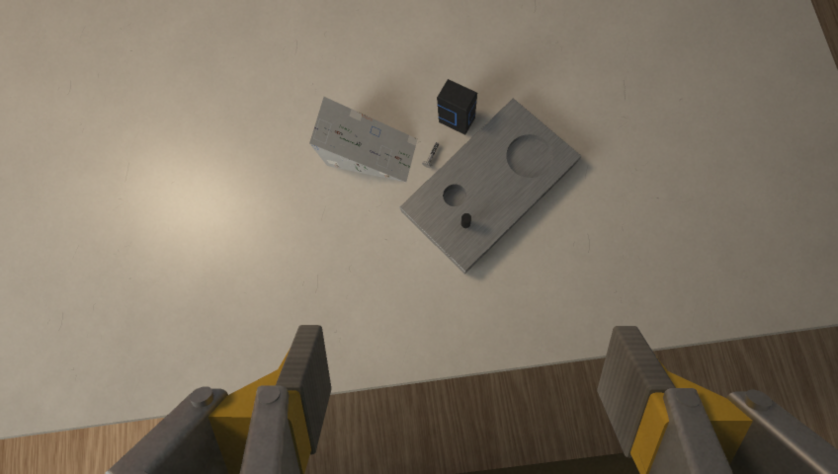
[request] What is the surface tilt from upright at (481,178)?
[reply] 90 deg
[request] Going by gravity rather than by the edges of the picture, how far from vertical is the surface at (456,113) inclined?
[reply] 0 deg
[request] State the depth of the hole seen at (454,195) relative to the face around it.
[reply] 1.2 cm
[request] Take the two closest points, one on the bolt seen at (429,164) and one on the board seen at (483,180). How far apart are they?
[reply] 1.1 cm
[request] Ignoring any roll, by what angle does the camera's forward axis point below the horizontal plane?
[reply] 77 deg
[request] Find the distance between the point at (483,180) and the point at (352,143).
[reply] 12.5 cm
